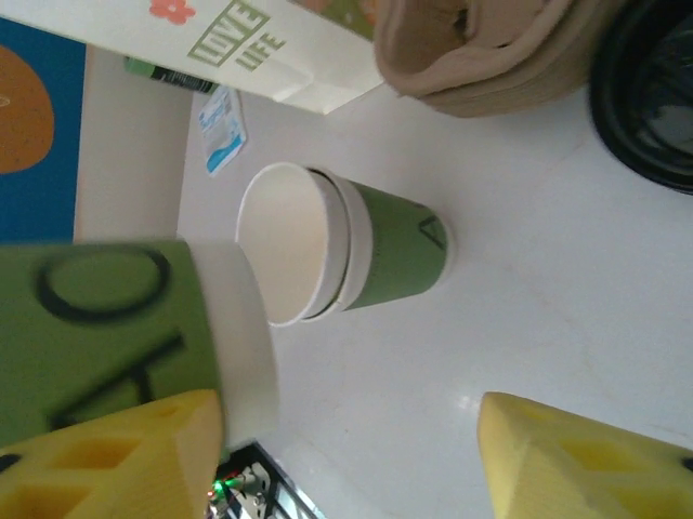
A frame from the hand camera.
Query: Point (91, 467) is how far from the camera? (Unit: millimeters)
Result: approx. 69 mm
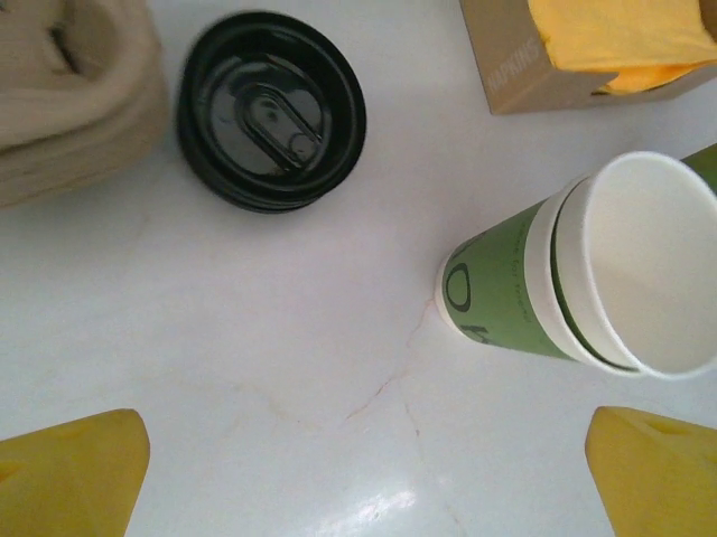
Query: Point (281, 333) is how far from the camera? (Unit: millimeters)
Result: approx. 237 mm
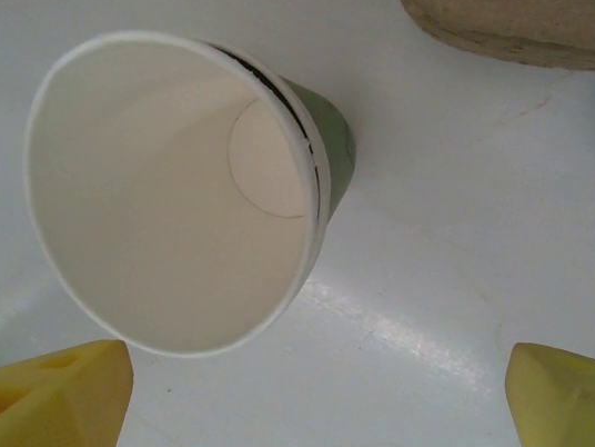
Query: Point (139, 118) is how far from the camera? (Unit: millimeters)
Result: approx. 153 mm
